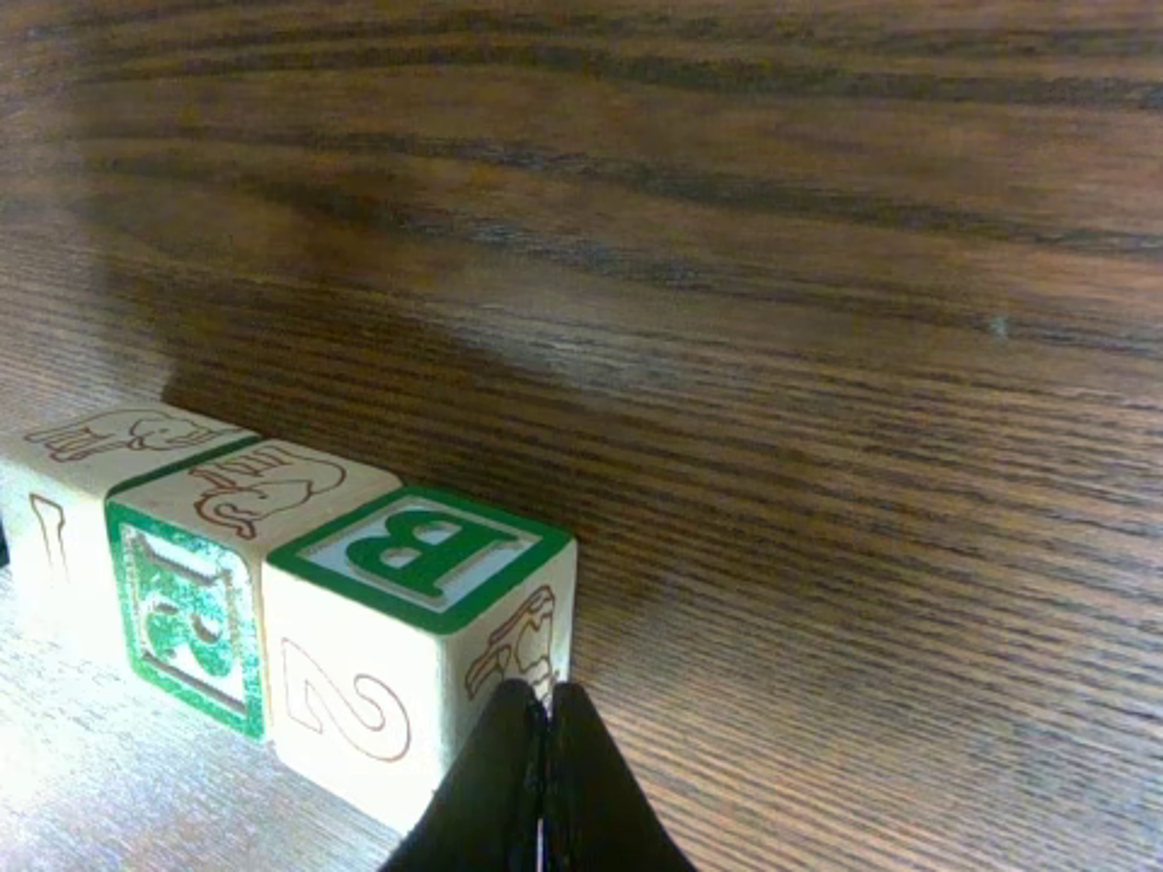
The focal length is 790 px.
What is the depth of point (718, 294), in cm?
8.9
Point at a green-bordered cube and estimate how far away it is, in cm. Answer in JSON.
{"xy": [422, 592], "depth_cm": 9.0}
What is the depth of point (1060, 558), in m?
0.078
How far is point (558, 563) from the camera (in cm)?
10.2
